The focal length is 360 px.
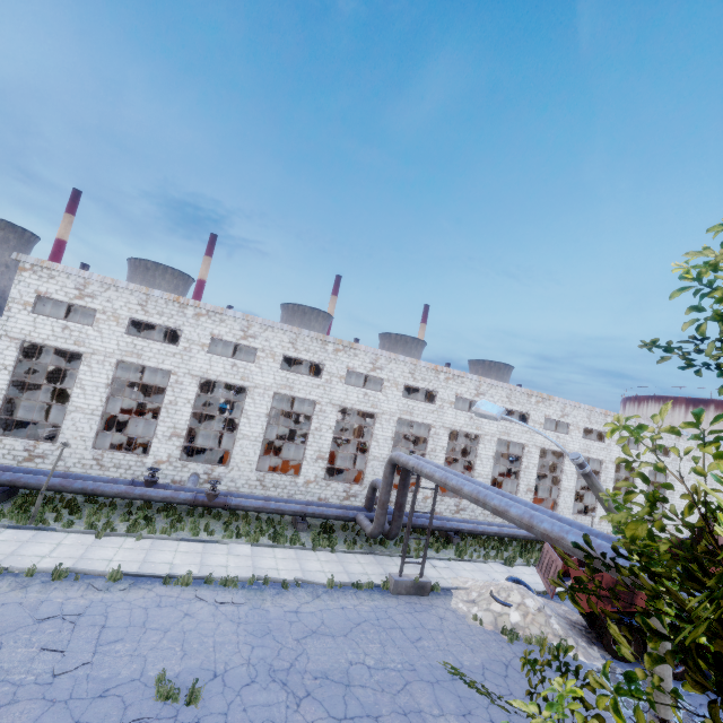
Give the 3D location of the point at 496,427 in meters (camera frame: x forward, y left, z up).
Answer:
(29.08, -10.86, -5.32)

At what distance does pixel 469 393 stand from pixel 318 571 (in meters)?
17.8

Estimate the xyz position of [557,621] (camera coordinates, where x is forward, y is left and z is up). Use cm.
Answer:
(1428, -774, -1029)

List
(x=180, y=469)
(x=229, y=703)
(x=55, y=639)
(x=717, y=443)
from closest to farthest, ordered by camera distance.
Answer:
(x=717, y=443) → (x=229, y=703) → (x=55, y=639) → (x=180, y=469)

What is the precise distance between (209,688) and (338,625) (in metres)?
4.56

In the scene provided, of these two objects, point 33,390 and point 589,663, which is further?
point 33,390

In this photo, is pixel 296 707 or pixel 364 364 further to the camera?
pixel 364 364

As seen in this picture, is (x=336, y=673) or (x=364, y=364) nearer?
(x=336, y=673)

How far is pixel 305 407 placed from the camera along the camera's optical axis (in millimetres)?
61719

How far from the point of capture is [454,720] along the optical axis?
359 inches

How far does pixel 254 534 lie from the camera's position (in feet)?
55.6

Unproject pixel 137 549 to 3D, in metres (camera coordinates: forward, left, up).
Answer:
(14.05, 8.72, -7.31)

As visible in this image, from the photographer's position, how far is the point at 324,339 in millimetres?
24453

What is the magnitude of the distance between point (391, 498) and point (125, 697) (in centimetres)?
1953

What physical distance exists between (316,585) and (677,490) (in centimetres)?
3973

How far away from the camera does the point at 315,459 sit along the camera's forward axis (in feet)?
79.3

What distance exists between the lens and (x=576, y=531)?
850 cm

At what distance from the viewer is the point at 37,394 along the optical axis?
2394cm

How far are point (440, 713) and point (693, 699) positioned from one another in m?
9.58

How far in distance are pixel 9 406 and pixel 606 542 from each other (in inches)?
1148

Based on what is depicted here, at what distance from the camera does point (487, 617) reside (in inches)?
559

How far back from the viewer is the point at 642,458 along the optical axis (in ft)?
113

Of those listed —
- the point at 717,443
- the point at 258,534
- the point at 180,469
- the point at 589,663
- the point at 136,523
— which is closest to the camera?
the point at 717,443
